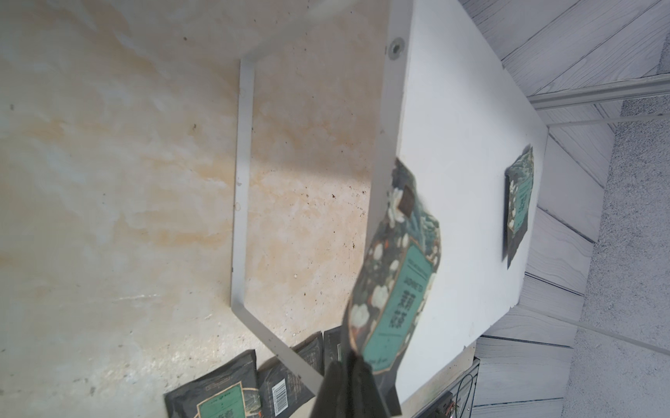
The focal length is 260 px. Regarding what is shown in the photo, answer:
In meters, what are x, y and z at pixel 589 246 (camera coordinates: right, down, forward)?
(0.628, 0.086, 0.622)

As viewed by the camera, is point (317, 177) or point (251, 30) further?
point (317, 177)

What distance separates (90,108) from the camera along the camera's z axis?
6.45 inches

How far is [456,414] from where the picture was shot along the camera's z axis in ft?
2.087

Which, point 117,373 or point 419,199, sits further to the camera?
point 117,373

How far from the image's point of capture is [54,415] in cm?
16.5

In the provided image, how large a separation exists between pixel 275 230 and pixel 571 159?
2.610 feet

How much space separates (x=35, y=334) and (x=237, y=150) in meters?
0.164

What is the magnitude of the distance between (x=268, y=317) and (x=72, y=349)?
14.0cm

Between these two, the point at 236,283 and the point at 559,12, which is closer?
the point at 236,283

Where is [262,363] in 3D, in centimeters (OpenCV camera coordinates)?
(-7.5, 14.9, 26.4)

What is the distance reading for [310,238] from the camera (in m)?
0.287

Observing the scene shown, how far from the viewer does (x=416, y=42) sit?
107 millimetres

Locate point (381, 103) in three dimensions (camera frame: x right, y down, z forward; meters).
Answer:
(0.020, -0.041, 0.111)

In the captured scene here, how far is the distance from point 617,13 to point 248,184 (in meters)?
0.655

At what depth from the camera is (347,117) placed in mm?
302

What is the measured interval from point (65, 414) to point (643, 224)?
3.150 feet

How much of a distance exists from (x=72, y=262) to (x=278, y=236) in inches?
5.66

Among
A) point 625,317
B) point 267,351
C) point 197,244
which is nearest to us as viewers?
point 197,244

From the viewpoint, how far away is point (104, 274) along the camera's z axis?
17.5 centimetres

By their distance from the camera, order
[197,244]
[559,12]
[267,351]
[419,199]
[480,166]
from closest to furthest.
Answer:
[419,199] < [480,166] < [197,244] < [267,351] < [559,12]

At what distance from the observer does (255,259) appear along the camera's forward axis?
0.246 metres

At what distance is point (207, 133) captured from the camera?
0.208m
